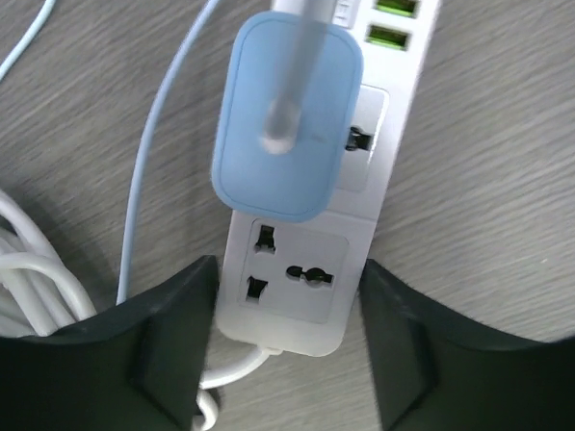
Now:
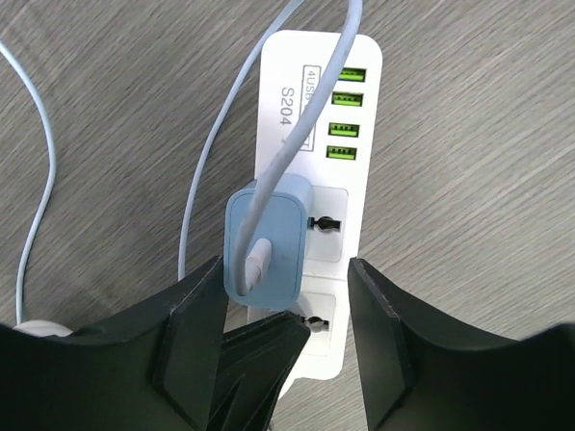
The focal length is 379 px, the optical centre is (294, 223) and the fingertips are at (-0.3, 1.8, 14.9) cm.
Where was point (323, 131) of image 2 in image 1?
[368, 2]
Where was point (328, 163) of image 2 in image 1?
[369, 49]
